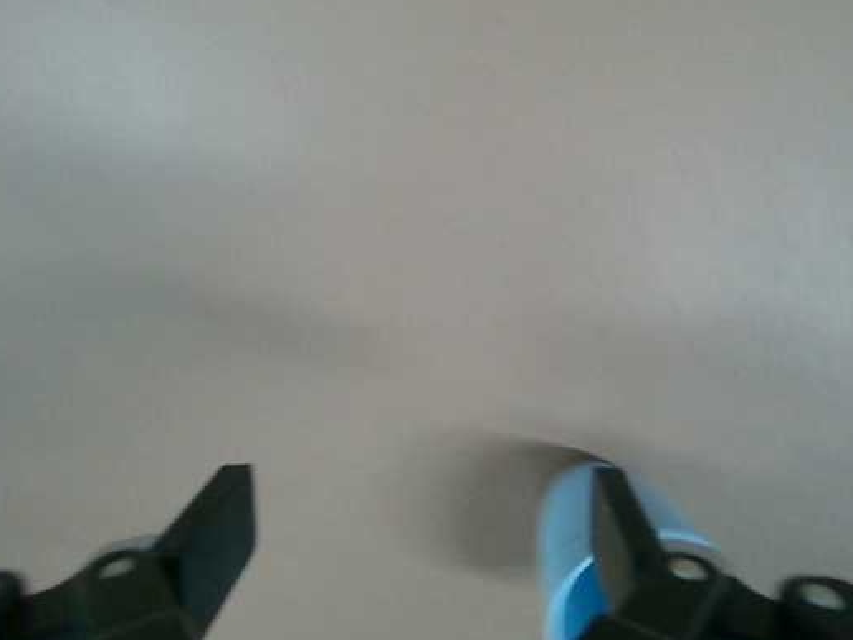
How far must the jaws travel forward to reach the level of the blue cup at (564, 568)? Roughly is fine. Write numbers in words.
Eight centimetres.
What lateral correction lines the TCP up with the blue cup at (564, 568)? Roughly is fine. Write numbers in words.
Right: five centimetres.
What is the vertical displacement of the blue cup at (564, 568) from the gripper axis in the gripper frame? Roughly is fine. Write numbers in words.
Down: six centimetres.
